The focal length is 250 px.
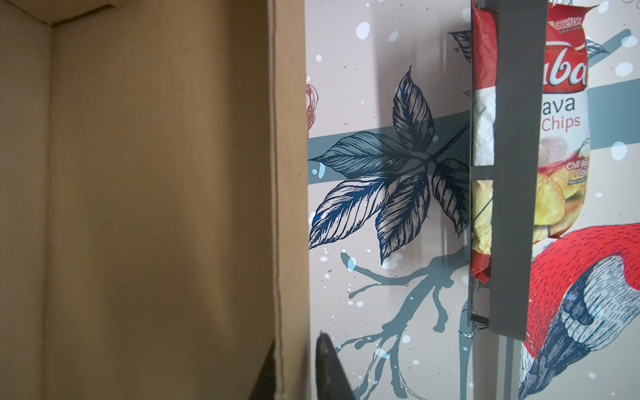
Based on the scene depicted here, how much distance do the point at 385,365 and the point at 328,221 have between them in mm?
327

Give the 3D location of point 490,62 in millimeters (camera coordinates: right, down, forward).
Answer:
(172, -130, 271)

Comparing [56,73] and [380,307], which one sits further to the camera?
[380,307]

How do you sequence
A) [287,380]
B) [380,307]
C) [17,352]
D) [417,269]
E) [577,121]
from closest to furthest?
[287,380]
[17,352]
[577,121]
[417,269]
[380,307]

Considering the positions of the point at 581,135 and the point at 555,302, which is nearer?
the point at 581,135

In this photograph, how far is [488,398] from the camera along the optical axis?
0.517 meters

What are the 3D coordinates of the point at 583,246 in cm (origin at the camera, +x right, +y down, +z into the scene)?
(41.6, 7.0, 43.3)

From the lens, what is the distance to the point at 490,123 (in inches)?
11.19

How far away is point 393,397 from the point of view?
57.9 cm

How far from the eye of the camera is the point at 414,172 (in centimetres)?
47.2

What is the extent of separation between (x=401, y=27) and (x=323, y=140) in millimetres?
212

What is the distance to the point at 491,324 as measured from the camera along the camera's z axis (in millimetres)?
332

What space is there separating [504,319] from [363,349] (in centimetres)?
33.5

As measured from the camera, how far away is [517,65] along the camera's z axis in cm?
26.1

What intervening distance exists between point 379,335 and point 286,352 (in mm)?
552

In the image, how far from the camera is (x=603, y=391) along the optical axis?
1.529ft

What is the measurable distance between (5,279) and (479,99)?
16.76 inches

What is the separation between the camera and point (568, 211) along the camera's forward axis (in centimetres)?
32.8

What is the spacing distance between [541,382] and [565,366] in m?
0.048

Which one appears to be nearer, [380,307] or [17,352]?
[17,352]

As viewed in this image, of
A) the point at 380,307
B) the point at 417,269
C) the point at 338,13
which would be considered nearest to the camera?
the point at 338,13

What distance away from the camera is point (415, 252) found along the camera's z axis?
1.652 feet

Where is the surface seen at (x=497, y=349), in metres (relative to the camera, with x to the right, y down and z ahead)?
(0.329, 0.262, 0.497)
